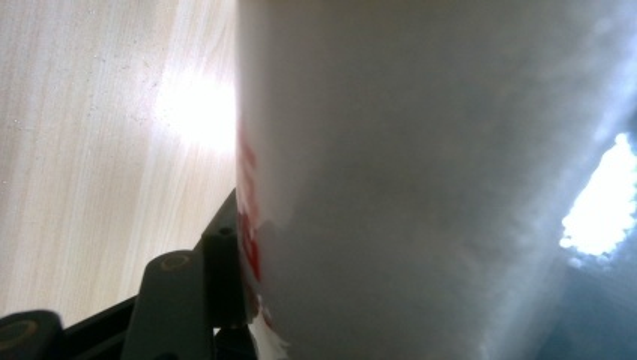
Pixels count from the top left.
1. Is the wooden table located at (90, 150) or the spot at pixel (138, 105) the nearer one?
[A] the wooden table located at (90, 150)
[B] the spot at pixel (138, 105)
A
2. What's the z-distance of the spot at pixel (178, 57) from the camera?
[A] 223 millimeters
[B] 111 millimeters
A
3. In this picture, how far from the camera is the spot at pixel (105, 90)?
[A] 537 millimeters
[B] 167 millimeters
[C] 300 millimeters
B
4. For the spot at pixel (200, 213) and the spot at pixel (69, 153), how much farther from the camera is the first?
[A] 91 millimeters
[B] 604 millimeters
[C] 321 millimeters
[D] 171 millimeters
D
5. Can you tell how far the spot at pixel (87, 27) is from the camera?
[A] 71 millimeters
[B] 34 millimeters
[C] 308 millimeters
[D] 148 millimeters
D
6. What is the depth value of the spot at pixel (66, 167)?
[A] 323 millimeters
[B] 155 millimeters
B
7. Estimate the true distance between the wooden table located at (90, 150) and the spot at pixel (178, 57).
[A] 91 millimeters
[B] 170 millimeters
A
